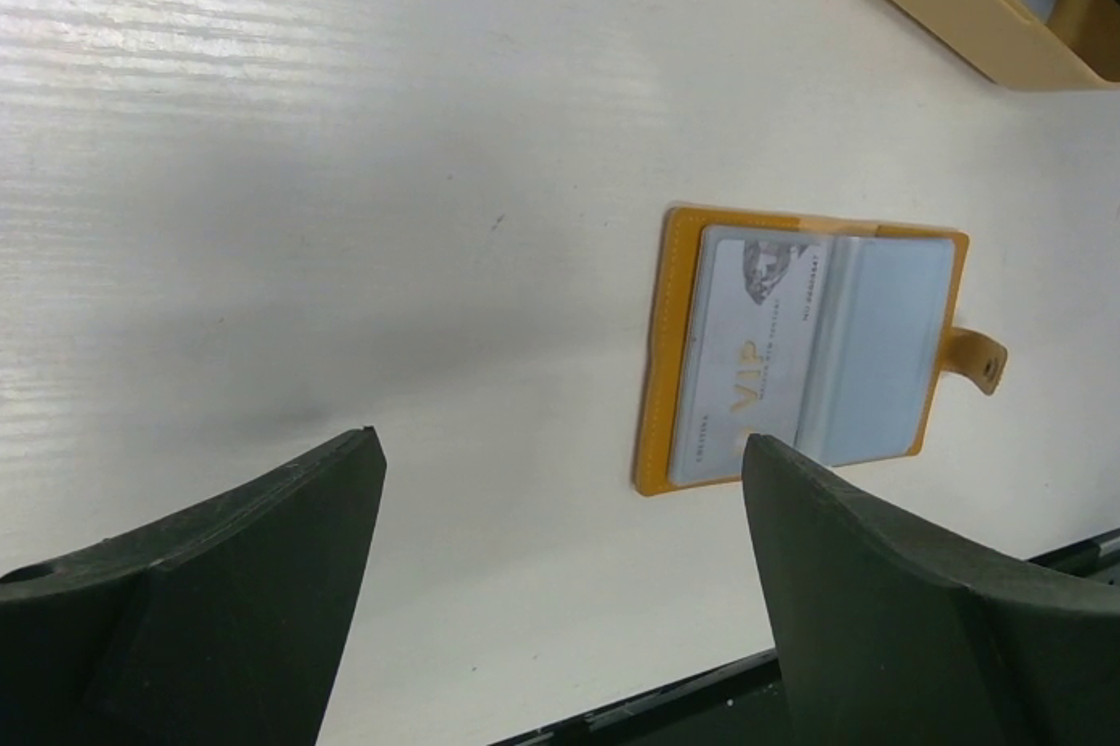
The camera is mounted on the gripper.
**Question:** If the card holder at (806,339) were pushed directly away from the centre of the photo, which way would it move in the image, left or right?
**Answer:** right

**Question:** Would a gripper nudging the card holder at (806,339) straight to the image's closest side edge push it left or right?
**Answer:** right

